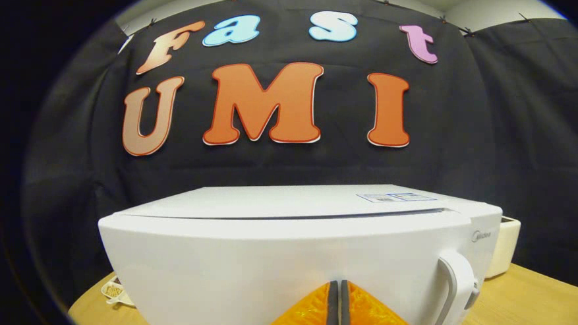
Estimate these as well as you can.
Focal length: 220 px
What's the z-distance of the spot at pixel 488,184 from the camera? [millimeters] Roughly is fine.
About 604 millimeters
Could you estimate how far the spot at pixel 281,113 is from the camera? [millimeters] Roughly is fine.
About 638 millimeters
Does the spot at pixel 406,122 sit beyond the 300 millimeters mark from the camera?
Yes
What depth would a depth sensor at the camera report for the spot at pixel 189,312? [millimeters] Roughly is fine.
About 127 millimeters
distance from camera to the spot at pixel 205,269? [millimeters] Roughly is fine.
About 128 millimeters
